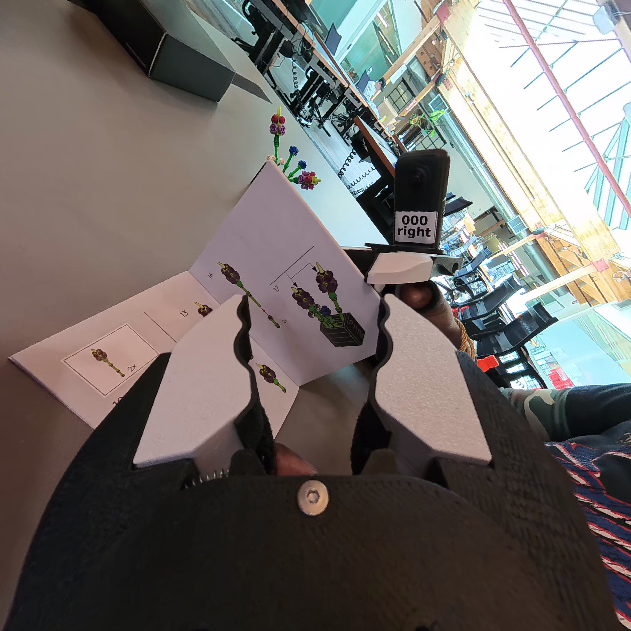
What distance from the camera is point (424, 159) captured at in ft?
0.736

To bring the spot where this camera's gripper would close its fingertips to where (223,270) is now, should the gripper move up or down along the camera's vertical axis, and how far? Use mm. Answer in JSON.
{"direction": "up", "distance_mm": 18}

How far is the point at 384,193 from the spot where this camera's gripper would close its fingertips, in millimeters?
2060

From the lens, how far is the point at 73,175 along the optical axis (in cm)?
16.6

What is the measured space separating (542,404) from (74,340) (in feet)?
1.604

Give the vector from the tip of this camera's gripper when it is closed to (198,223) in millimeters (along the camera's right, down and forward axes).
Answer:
(-99, -69, 83)

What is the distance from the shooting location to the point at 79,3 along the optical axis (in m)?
0.262

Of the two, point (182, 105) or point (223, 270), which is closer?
point (223, 270)

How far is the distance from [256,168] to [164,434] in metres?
0.381

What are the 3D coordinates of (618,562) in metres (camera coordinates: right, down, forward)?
(0.199, 0.163, 0.174)

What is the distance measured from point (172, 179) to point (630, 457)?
46.0 centimetres

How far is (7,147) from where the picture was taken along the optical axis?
147 millimetres

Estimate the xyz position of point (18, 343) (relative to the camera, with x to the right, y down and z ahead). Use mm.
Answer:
(-124, 12, 111)

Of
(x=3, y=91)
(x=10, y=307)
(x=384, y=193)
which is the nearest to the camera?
(x=10, y=307)

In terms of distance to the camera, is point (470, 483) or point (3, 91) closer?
point (470, 483)

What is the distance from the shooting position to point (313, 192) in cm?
48.6

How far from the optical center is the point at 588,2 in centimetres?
367.7

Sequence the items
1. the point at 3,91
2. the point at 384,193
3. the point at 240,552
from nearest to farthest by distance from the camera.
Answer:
the point at 240,552 < the point at 3,91 < the point at 384,193

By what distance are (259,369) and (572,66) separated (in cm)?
718.0

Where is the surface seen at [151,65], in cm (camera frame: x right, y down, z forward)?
(-17.0, -26.0, 27.5)

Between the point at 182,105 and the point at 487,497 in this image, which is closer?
the point at 487,497

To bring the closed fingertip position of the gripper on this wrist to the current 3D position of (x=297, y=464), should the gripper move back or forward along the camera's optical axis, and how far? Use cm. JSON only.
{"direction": "forward", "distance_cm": 2.3}

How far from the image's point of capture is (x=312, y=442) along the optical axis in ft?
0.638

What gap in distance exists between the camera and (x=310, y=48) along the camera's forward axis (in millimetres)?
2430

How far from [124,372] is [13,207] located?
10.1 centimetres

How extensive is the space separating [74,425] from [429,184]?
0.931ft

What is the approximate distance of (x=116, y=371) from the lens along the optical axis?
0.427 feet
